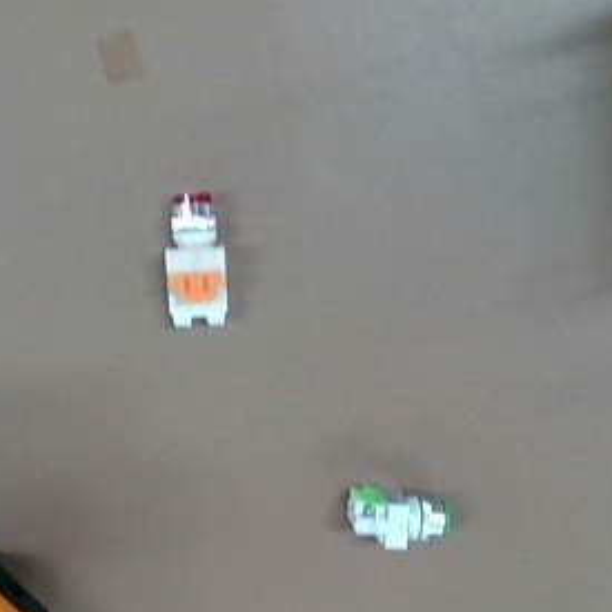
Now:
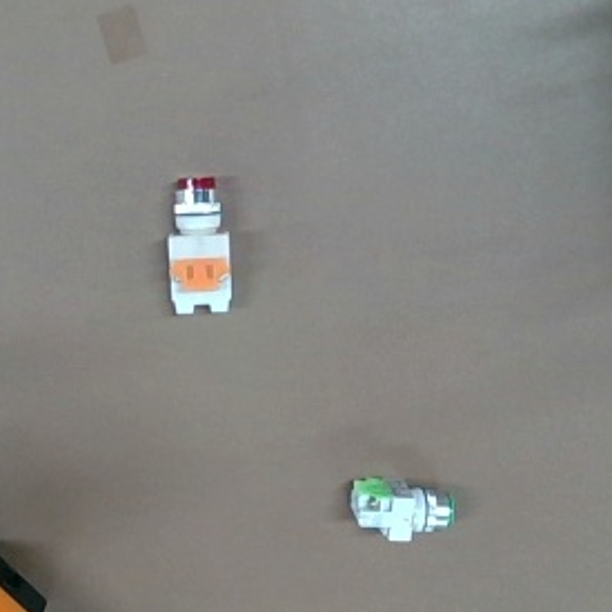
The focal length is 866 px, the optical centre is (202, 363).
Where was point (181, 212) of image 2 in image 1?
[178, 227]
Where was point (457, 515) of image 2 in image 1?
[452, 522]
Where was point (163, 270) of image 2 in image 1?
[161, 283]
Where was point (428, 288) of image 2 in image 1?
[419, 299]
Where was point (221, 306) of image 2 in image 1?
[217, 318]
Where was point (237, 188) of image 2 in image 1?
[232, 203]
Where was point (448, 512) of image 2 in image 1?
[443, 520]
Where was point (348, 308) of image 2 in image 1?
[341, 319]
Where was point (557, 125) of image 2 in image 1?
[541, 140]
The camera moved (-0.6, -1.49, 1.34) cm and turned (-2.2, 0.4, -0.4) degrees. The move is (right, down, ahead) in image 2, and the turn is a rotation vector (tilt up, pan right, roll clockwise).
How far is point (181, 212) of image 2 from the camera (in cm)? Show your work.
Same point in image 1: (178, 227)
Lens distortion: small
With the camera's turn undone = (178, 227) rotated by (2.2, -0.4, 0.4) degrees = (173, 192)
Parallax in y = 192 - 212 = -20 px
Pixels from centre = 192 - 363 = -171 px
Depth = (focal length * move down - pixels from centre * move ahead) / parallax = (866 * (-1.49) - (-171) * 1.34) / (-20) = (-1290.34 - (-229.14)) / (-20) = -1061.2 / (-20) = 53.1 cm
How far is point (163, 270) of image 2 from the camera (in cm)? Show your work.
Same point in image 1: (161, 283)
Lens distortion: small
With the camera's turn undone = (161, 283) rotated by (2.2, -0.4, 0.4) degrees = (155, 249)
Parallax in y = 249 - 270 = -21 px
Pixels from centre = 249 - 363 = -114 px
Depth = (focal length * move down - pixels from centre * move ahead) / parallax = (866 * (-1.49) - (-114) * 1.34) / (-21) = (-1290.34 - (-152.76)) / (-21) = -1137.58 / (-21) = 54.2 cm
